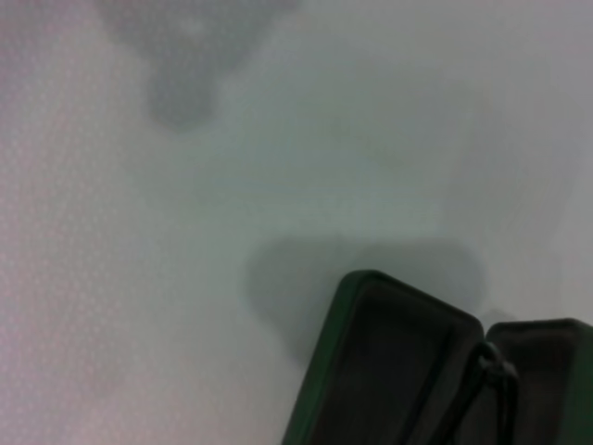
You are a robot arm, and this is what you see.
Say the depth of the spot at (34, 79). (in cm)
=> It's roughly 20.0 cm from the lens.
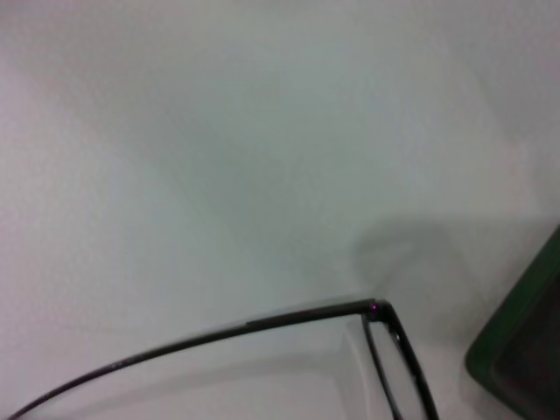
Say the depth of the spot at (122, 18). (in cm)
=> It's roughly 19.6 cm from the lens.
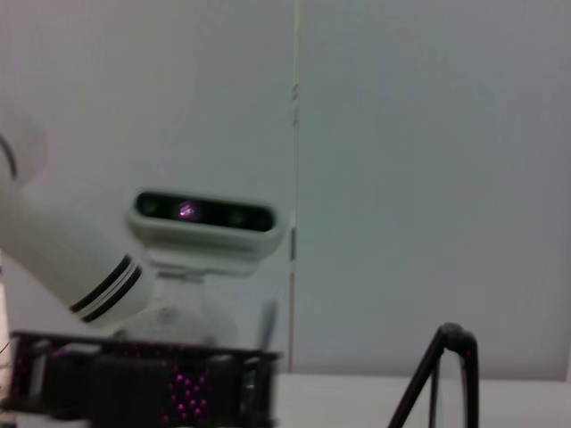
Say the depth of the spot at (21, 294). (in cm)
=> It's roughly 75.8 cm from the lens.
